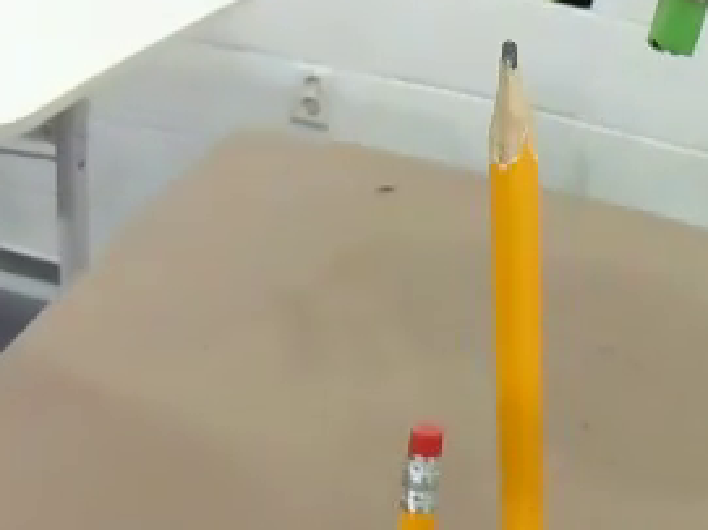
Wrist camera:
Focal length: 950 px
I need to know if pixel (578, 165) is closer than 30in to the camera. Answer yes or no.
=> no
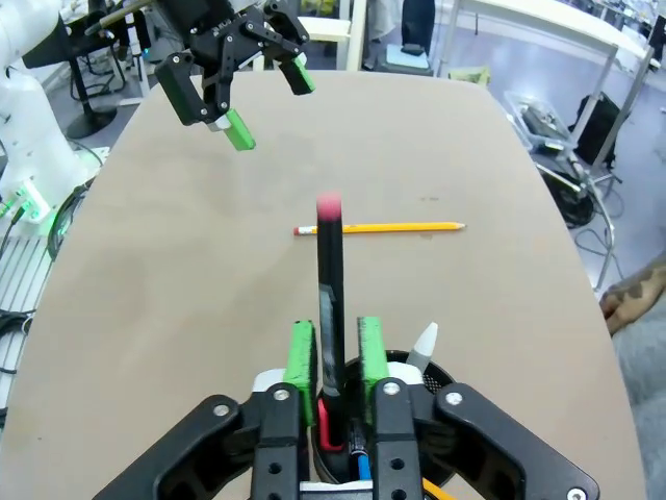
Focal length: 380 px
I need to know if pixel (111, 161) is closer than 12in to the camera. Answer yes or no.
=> no
